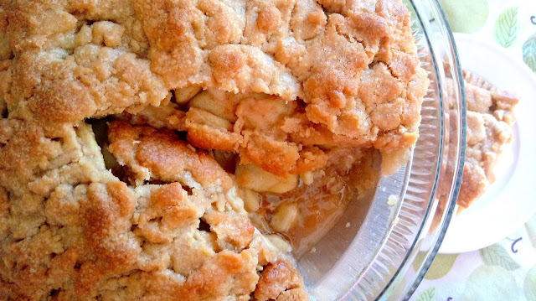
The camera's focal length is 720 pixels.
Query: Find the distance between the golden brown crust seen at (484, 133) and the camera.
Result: The camera is separated from the golden brown crust seen at (484, 133) by 18.2 inches.
